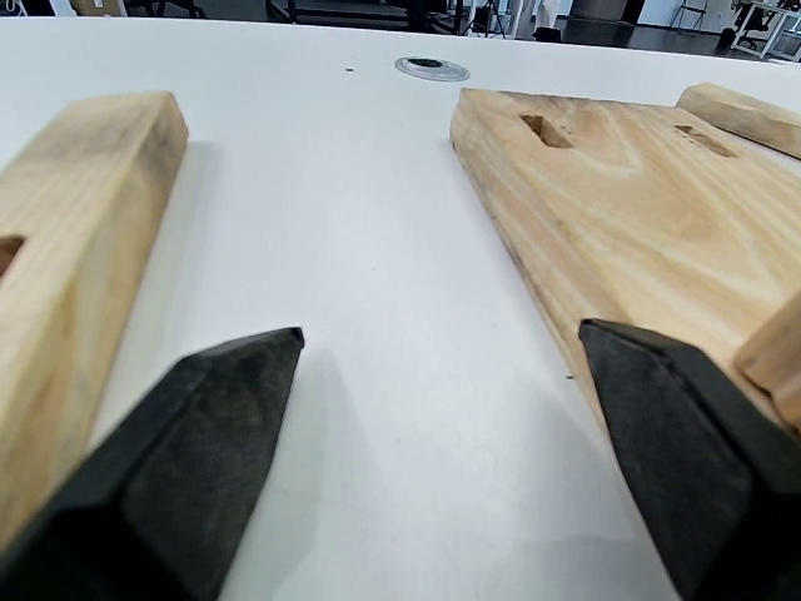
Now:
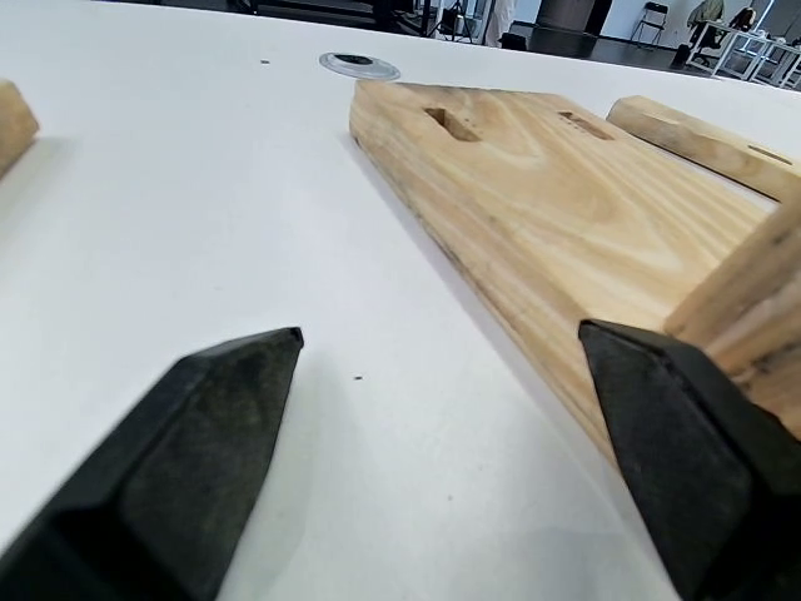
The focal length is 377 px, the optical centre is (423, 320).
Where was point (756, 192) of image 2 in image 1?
out of view
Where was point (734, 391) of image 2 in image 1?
on the gripper
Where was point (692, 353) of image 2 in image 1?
on the gripper
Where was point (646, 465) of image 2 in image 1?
on the gripper
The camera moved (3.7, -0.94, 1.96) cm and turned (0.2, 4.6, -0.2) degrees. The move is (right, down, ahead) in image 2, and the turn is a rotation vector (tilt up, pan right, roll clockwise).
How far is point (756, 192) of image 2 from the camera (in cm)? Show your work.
In image 1: out of view, so can't triangulate
Depth by eye ≈ 28.9 cm
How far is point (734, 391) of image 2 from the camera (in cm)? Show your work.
In image 1: it moves with the camera, so can't triangulate
Depth by eye ≈ 5.9 cm
